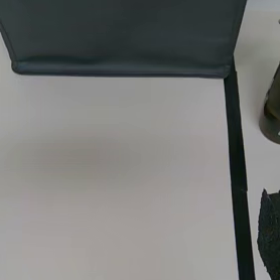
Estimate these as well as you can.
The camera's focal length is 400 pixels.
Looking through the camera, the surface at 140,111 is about 53.1 centimetres away.
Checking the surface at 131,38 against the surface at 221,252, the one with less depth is the surface at 221,252.
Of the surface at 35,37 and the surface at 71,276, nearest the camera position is the surface at 71,276.
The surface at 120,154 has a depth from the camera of 49.8 centimetres.
